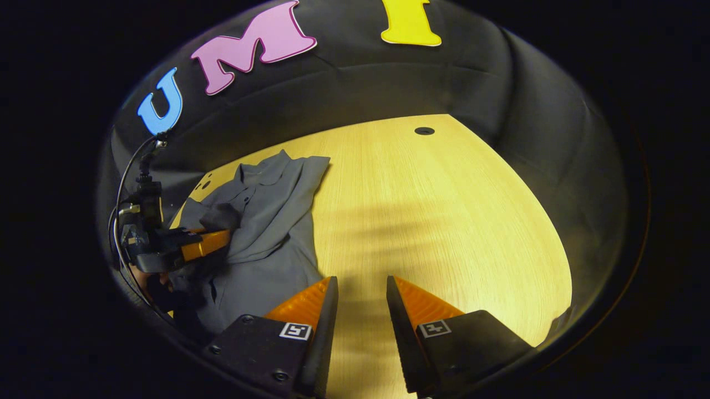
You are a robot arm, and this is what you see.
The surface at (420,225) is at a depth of 9 inches.
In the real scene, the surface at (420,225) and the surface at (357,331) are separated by 7 inches, point to point.
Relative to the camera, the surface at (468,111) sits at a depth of 17 inches.
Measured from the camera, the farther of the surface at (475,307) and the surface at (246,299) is the surface at (246,299).
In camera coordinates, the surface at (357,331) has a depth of 6 inches.
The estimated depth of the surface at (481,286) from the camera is 6 inches.
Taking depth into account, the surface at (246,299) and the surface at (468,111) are 31 inches apart.
